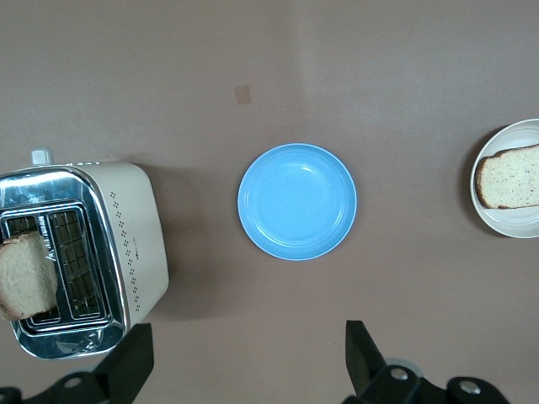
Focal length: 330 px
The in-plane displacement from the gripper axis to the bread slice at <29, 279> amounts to 28 centimeters to the left and 5 centimeters down.
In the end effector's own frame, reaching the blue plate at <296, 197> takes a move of 5 centimeters to the right, 4 centimeters up and 40 centimeters forward.
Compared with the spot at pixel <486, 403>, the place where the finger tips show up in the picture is higher.
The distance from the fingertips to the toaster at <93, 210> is 31 centimeters.
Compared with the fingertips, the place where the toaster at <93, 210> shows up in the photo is higher.
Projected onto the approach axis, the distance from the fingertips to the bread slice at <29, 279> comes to 22 centimeters.
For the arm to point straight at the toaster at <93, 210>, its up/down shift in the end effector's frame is 4 centimeters up.
